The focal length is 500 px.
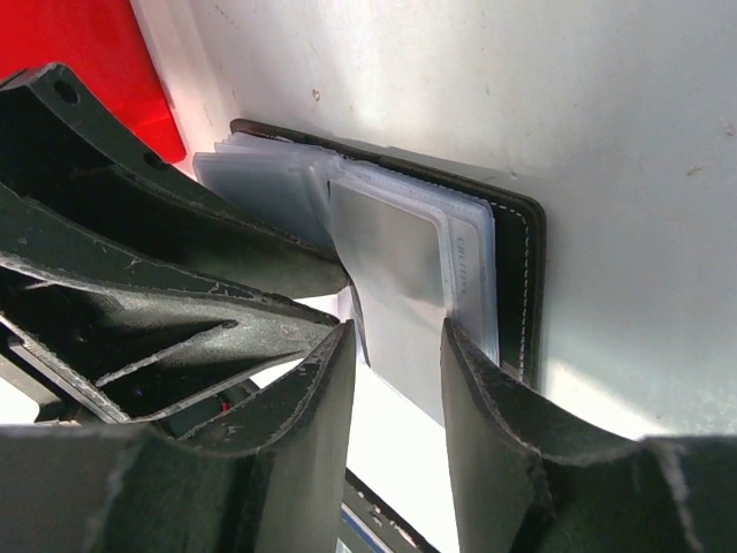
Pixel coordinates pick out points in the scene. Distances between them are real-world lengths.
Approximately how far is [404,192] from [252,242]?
0.068 meters

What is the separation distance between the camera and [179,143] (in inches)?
11.66

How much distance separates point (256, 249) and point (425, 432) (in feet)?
0.358

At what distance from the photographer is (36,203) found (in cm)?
14.3

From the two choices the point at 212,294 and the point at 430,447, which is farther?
the point at 430,447

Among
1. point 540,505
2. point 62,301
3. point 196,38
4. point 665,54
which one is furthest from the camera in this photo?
point 196,38

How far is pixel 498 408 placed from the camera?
82 mm

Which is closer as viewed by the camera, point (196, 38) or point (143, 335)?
point (143, 335)

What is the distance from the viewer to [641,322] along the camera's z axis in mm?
106

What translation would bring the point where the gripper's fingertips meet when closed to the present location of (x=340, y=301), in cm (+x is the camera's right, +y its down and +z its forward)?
(-2.0, -0.7, 5.3)

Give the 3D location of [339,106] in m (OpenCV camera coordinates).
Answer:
(-0.009, -0.054, 0.159)

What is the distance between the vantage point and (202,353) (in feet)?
0.584

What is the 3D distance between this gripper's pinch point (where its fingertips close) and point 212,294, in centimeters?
5.9

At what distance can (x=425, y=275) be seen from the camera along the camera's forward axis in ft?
0.485

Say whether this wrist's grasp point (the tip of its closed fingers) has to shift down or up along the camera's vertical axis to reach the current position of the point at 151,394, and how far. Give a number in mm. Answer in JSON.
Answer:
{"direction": "down", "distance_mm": 25}

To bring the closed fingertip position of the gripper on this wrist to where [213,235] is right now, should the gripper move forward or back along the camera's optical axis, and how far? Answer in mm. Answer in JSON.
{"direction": "forward", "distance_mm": 32}

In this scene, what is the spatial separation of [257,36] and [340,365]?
5.12 inches

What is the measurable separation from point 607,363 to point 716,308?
3.3 centimetres

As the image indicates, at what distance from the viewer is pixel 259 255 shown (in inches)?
7.29

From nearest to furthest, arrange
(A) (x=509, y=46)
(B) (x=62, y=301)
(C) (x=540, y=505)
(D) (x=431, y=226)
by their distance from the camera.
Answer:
(C) (x=540, y=505) < (A) (x=509, y=46) < (D) (x=431, y=226) < (B) (x=62, y=301)

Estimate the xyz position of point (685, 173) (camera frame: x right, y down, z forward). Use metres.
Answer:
(0.057, -0.019, 0.085)

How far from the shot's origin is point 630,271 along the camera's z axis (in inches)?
4.06

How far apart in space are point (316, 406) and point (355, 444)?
0.763 ft

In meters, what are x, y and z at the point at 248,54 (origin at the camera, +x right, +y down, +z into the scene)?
(-0.045, -0.084, 0.191)

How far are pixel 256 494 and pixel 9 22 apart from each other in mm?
270

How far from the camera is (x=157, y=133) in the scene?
0.284 m

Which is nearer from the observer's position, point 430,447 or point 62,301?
point 62,301
